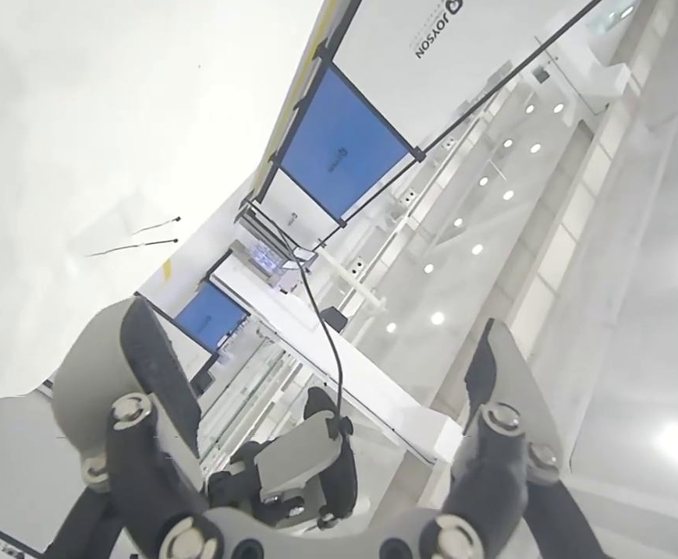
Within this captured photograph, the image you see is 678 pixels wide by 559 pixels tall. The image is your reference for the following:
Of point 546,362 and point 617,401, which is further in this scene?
point 546,362

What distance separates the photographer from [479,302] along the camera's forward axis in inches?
203.10

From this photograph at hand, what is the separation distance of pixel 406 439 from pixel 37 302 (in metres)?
4.688

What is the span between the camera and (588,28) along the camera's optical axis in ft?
18.853

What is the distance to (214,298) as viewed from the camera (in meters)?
4.442

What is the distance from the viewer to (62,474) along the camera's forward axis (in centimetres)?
80.0

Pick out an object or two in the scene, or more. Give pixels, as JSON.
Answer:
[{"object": "thin black strand", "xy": [340, 378]}]

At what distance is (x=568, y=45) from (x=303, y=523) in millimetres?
7269

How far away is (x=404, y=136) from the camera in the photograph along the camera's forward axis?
2.716m

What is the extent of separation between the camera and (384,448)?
4736 mm

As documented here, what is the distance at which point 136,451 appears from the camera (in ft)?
0.234

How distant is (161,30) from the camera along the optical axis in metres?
0.243

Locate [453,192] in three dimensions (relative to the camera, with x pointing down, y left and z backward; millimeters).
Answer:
(-1577, -2113, -6718)

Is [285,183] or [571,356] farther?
[571,356]

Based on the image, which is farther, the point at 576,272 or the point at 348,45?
the point at 576,272

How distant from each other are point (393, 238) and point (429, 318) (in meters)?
1.646

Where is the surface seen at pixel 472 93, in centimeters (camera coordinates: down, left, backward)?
(-114.8, -82.3, -230.9)

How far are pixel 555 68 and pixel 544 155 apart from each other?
1261mm
